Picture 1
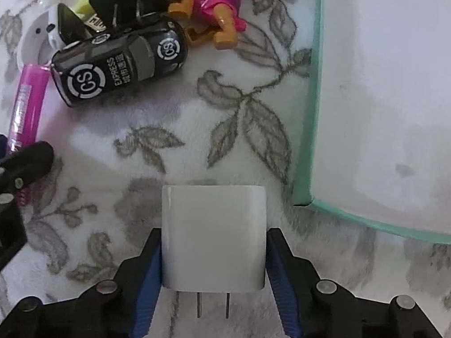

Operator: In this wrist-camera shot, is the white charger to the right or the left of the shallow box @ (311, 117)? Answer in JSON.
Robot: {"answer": "left"}
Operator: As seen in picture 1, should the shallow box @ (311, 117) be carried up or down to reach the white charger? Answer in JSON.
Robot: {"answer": "down"}
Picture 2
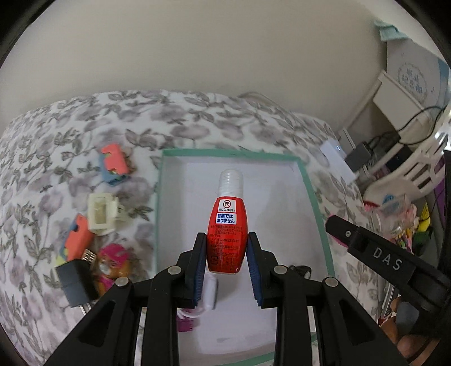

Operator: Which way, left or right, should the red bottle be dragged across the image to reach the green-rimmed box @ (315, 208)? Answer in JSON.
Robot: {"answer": "right"}
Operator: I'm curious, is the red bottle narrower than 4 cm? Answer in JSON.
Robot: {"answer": true}
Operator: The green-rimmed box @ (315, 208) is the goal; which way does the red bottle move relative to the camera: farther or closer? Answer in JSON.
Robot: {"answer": "farther"}
